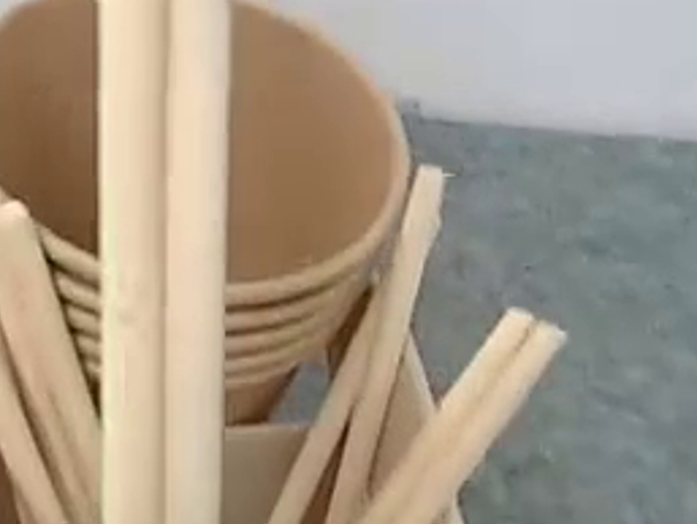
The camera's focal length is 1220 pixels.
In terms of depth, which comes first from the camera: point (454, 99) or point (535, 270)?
Point (535, 270)

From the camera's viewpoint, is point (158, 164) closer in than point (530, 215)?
Yep

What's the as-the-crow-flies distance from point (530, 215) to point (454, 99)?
Approx. 8.2cm

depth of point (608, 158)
Approx. 49.9cm

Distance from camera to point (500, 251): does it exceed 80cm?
Nope

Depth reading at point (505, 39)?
Approx. 50.8cm

